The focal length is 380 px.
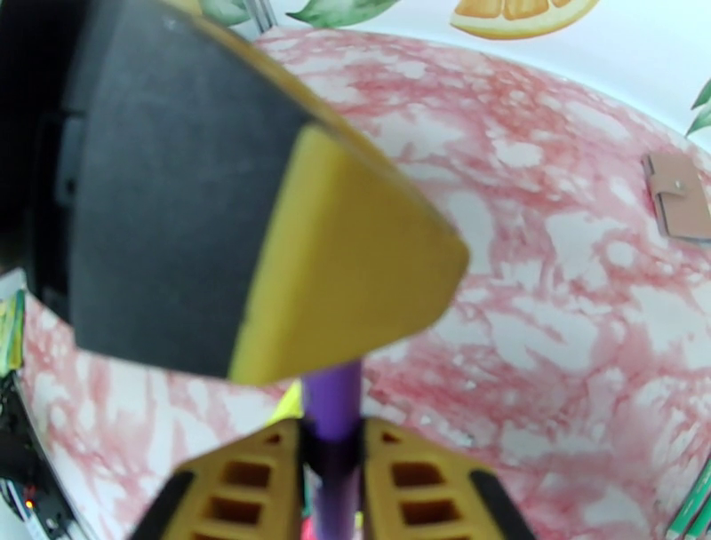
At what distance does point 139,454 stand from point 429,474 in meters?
0.28

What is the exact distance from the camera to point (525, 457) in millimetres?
185

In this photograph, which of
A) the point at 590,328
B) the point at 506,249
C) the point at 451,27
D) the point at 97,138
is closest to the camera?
the point at 97,138

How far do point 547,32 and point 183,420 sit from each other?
0.57 m

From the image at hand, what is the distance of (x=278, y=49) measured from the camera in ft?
1.71

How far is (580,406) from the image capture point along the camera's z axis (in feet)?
0.62

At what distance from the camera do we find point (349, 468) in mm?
83

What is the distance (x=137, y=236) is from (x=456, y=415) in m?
0.23

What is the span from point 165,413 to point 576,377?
1.016 feet

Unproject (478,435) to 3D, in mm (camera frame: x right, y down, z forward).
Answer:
(90, 114, 202)

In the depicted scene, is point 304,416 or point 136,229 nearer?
point 136,229

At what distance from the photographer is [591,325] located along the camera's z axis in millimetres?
215

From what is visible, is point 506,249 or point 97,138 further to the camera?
point 506,249

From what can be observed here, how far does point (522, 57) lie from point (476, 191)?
26.9 centimetres

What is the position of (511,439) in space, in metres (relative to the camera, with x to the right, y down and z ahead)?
(0.112, 0.117, 0.194)

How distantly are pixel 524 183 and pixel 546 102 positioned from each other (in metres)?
0.14

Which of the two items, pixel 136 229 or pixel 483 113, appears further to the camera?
pixel 483 113

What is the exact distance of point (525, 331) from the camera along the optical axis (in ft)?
0.75

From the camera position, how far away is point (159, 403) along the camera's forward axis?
26.2cm

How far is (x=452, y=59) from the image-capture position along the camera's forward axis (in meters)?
0.41

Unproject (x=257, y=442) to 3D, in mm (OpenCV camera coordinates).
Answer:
(-18, 41, 73)

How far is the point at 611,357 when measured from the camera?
0.20 m

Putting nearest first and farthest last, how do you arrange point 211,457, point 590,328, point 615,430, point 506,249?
point 211,457
point 615,430
point 590,328
point 506,249
